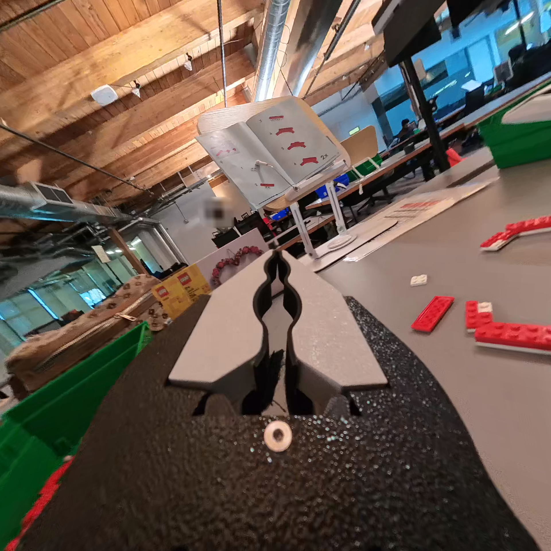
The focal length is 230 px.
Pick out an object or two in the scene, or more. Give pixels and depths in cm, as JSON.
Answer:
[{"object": "instruction booklet", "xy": [268, 155], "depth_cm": 46.8}, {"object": "angled red plate assembly", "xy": [506, 334], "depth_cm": 15.7}, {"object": "grey table", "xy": [494, 402], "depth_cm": 13.5}, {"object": "loose red plate", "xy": [432, 313], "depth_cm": 21.3}, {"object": "green bin", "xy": [74, 384], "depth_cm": 35.6}, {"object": "small white plate", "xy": [418, 279], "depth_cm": 27.4}]

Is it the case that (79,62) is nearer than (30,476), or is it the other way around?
(30,476)

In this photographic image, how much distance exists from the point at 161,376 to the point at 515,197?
48.6cm

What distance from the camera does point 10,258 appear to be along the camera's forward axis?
4.97 meters

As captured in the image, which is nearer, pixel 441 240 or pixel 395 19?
pixel 441 240

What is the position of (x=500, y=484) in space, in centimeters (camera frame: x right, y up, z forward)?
(10.4, -9.6, 10.6)

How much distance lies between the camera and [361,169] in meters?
2.01

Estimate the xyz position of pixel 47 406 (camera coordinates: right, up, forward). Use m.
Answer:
(-0.335, -0.192, 0.340)

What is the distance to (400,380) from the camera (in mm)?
65

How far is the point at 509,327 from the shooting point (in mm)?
160

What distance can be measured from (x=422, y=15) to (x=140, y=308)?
32.67 inches

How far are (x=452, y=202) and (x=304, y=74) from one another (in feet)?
15.57

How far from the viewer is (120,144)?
387.9 centimetres

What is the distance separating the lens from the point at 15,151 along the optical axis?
3.36 metres

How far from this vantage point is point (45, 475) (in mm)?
305

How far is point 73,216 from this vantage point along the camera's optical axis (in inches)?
168.00

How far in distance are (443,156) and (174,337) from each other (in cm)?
89.0

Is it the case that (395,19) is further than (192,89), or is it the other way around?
(192,89)
